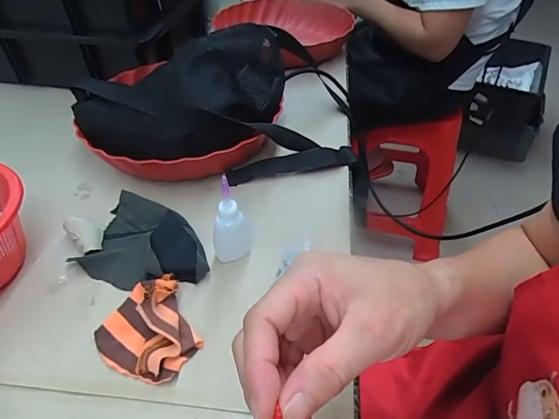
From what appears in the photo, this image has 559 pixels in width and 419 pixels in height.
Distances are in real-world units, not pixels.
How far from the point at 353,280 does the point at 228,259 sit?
0.645 ft

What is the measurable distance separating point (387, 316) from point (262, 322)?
5.8cm

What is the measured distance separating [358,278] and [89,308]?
252 millimetres

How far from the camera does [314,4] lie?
30.08 inches

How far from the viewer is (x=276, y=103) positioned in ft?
1.554

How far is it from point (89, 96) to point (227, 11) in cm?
40.3

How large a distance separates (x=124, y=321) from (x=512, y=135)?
61.86 inches

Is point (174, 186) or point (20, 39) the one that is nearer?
point (174, 186)

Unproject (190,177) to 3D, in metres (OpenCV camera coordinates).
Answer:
(-0.097, -0.034, 0.435)

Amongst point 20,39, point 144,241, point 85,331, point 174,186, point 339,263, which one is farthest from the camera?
point 20,39

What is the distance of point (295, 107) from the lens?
0.533 m

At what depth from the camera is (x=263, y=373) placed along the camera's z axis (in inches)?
6.79

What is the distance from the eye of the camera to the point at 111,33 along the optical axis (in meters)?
0.517

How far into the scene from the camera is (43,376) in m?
0.295

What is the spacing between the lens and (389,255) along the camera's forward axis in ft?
4.080

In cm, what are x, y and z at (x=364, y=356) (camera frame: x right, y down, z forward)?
(3.8, 6.5, 17.7)

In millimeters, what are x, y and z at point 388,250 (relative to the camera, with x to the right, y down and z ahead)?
(339, 126, 1248)

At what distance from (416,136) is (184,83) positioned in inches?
28.61

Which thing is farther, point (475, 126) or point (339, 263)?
point (475, 126)

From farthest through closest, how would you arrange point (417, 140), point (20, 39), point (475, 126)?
point (475, 126), point (417, 140), point (20, 39)

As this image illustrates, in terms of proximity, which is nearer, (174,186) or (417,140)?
(174,186)

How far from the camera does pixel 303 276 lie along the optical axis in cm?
19.7

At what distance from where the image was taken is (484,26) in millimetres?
807
